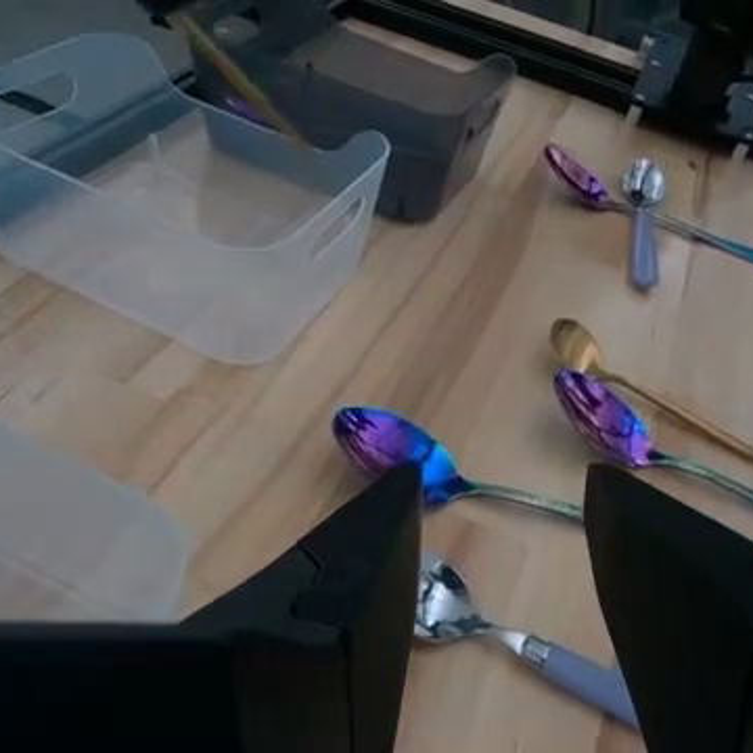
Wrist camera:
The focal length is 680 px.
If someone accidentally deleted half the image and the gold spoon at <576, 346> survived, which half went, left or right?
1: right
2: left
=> 2
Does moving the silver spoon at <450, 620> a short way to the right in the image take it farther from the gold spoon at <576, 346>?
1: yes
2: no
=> 2
